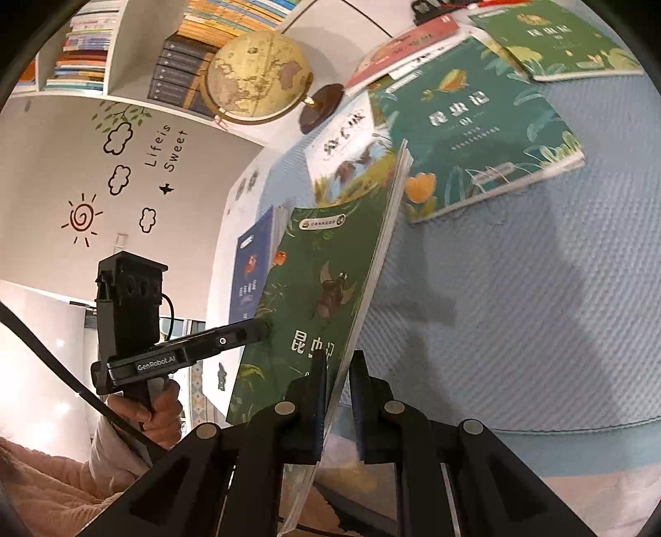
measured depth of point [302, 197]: 390 mm
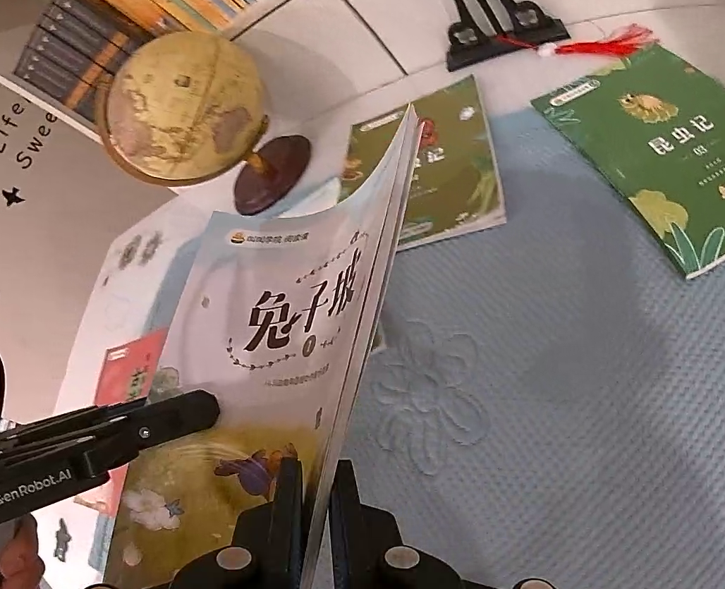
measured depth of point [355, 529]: 82 mm
